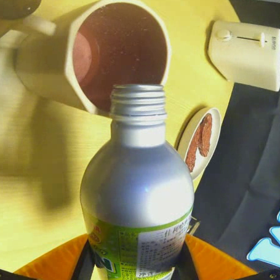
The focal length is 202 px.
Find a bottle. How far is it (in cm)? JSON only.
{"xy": [137, 198], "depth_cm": 8.6}
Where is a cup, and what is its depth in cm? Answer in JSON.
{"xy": [99, 54], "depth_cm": 19.0}
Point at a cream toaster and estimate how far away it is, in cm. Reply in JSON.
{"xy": [247, 54], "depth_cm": 30.1}
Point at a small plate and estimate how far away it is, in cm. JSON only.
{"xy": [199, 140], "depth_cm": 47.5}
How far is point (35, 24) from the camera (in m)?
0.093
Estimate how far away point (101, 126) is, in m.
0.271
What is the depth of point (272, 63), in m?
0.276
